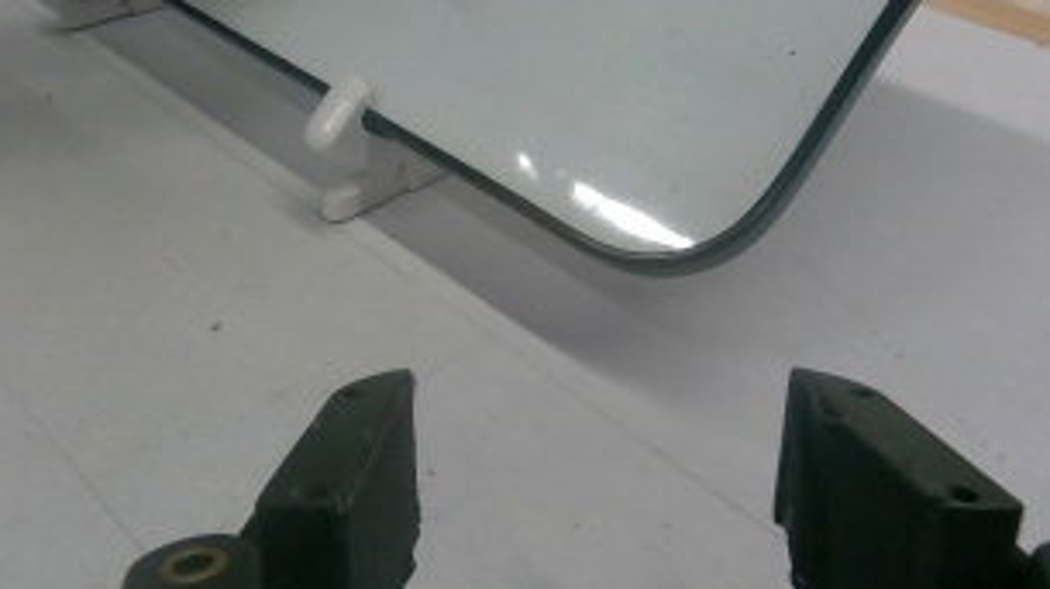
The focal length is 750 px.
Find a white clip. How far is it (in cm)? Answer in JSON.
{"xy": [394, 170], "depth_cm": 22.4}
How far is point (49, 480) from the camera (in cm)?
16.1
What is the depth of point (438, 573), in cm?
15.2
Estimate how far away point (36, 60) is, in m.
0.27
